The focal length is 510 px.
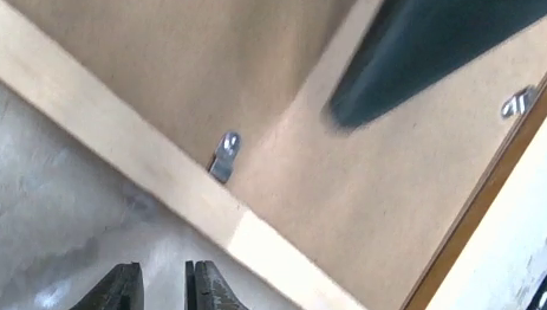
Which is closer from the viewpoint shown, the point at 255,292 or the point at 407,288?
the point at 255,292

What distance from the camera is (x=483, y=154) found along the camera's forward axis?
24.0 cm

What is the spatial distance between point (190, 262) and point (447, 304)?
128 millimetres

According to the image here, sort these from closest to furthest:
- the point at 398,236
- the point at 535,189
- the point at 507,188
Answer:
1. the point at 398,236
2. the point at 507,188
3. the point at 535,189

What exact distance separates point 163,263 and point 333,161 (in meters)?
0.070

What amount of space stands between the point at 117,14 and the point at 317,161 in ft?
0.278

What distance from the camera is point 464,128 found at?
0.751ft

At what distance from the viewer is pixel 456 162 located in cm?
22.9

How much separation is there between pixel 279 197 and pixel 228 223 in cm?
2.8

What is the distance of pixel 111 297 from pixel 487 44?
4.63 inches

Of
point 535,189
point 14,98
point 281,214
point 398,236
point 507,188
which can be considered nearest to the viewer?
point 14,98

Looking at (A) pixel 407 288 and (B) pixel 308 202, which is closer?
(B) pixel 308 202

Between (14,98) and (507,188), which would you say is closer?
(14,98)

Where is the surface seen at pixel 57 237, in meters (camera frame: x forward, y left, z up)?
(0.139, 0.063, -0.024)

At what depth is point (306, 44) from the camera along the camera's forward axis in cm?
17.0

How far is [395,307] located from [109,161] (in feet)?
0.483

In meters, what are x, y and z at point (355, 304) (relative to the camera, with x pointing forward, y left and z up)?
(0.193, -0.030, -0.056)

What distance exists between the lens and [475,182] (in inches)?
9.47

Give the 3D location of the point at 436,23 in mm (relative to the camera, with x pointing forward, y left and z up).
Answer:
(133, -39, 32)

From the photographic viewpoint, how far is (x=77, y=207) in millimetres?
142

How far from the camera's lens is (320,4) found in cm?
17.0

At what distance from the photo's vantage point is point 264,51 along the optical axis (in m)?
0.160

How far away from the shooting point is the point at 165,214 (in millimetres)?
160
